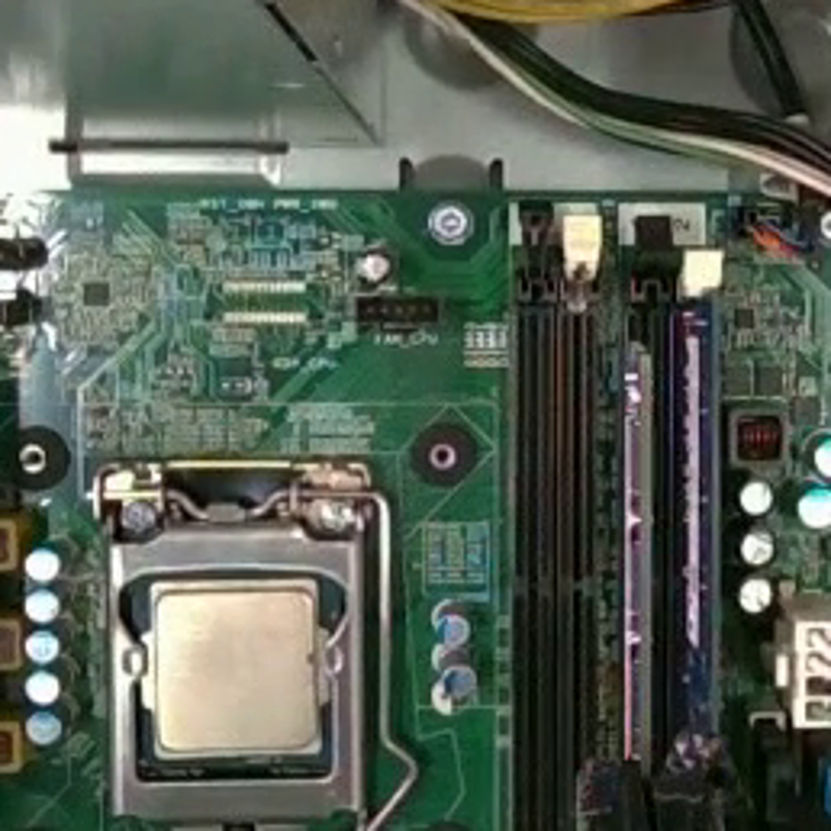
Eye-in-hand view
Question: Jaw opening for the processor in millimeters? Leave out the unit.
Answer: 31

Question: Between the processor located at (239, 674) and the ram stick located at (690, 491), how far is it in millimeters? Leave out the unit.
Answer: 88

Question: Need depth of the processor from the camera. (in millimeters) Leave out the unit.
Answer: 231

